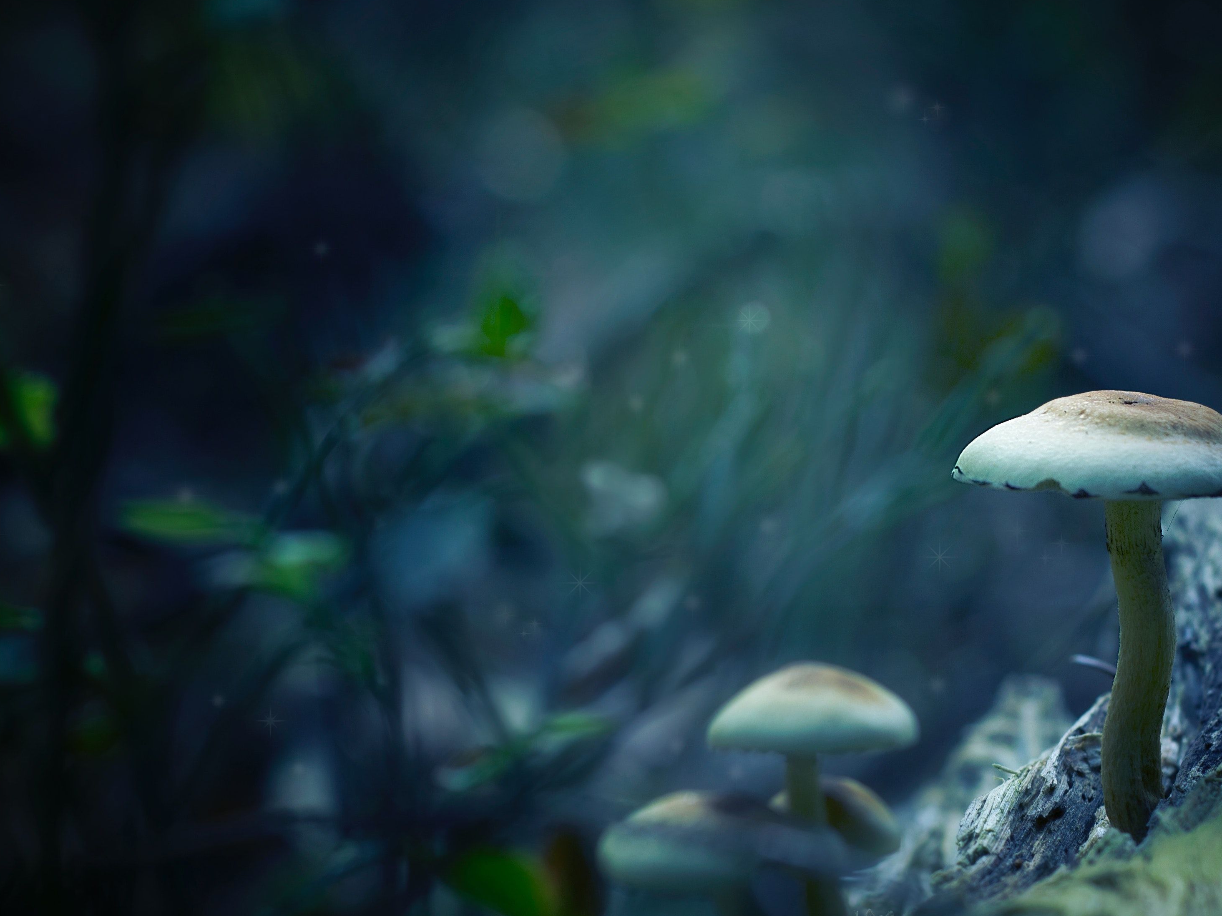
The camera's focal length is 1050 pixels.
which farther the small mushroom at (x=1132, y=494) or the mushroom stem at (x=1136, y=668):
the mushroom stem
the point at (x=701, y=846) distance from viewpoint:
5.0 in
real distance the mushroom stem at (x=1136, y=668) to the small mushroom at (x=1132, y=494):
1.6 in
